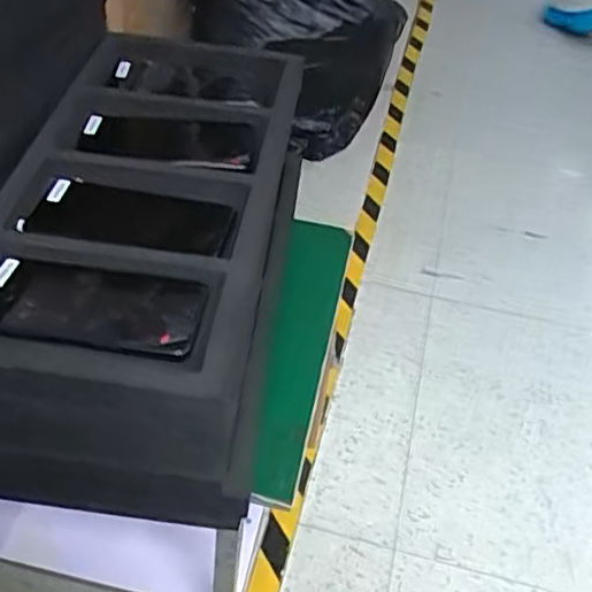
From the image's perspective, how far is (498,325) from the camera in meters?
1.51

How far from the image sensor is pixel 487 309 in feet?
5.01

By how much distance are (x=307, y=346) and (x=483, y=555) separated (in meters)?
0.50

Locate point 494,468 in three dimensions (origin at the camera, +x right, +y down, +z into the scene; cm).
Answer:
(34.1, 29.6, 124.2)

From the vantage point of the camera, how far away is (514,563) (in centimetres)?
112.9

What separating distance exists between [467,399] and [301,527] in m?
0.41

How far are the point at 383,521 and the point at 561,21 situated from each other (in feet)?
6.89

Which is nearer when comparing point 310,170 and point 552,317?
point 552,317

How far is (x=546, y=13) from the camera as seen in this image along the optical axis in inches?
102.10

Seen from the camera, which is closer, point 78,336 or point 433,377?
point 78,336

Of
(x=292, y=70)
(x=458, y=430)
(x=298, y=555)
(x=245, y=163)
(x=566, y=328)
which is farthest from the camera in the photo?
(x=566, y=328)

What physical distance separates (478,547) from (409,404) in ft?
0.93

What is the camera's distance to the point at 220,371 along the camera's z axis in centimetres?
48.4

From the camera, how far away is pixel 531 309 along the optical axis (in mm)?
1529

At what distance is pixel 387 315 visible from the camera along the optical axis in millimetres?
1543

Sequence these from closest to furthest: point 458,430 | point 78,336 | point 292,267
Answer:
point 78,336 < point 292,267 < point 458,430

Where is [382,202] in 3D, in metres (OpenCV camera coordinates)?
(0.213, -0.230, 1.826)

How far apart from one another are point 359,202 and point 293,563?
38.46 inches

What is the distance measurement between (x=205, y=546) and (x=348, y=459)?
1.064 ft

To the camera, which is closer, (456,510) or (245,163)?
(245,163)

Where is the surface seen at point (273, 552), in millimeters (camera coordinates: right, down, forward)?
(-35, 395, 1089)

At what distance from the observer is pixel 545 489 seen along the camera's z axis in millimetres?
1230

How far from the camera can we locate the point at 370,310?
1558 millimetres
